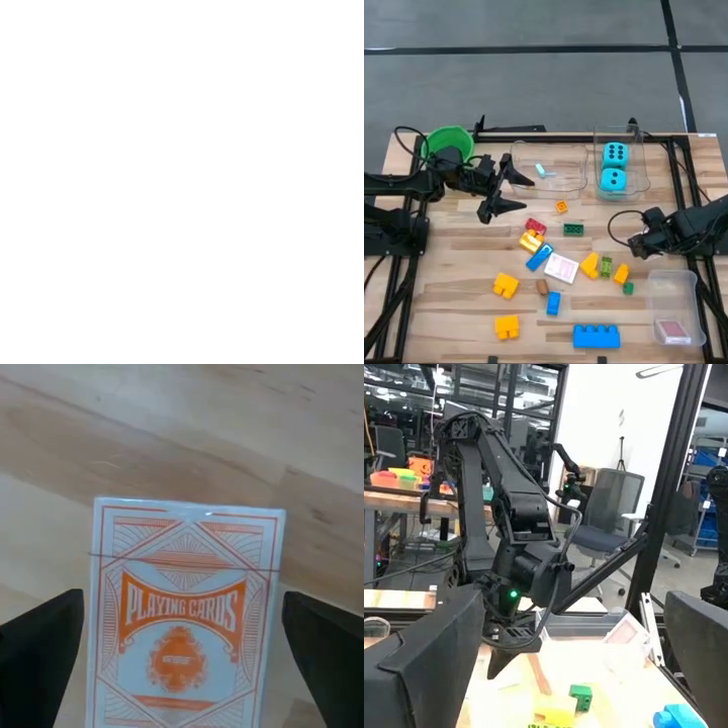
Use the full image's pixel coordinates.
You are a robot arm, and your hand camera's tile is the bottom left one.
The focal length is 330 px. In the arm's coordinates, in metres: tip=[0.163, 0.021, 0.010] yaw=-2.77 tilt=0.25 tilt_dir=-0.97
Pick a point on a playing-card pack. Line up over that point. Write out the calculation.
Playing-card pack: at (183, 566)
Where the gripper would land: (185, 601)
Offset right in the image ≈ -0.001 m
Offset up in the image ≈ 0.012 m
Image right, in the arm's axes = (cos(yaw), sin(yaw)) = (cos(-2.77), sin(-2.77)) = (-0.932, -0.363)
Image up, in the arm's axes = (-sin(yaw), cos(yaw)) = (0.363, -0.932)
Move = offset right * image right + offset up * image up = -0.001 * (-0.932, -0.363) + 0.012 * (0.363, -0.932) = (0.005, -0.011) m
New position = tip + move = (0.163, 0.021) + (0.005, -0.011) = (0.168, 0.010) m
Length of the move = sqrt(0.005^2 + (-0.011)^2) = 0.012 m
Lined up to begin with (within 0.02 m)? 0.012 < 0.02, so yes
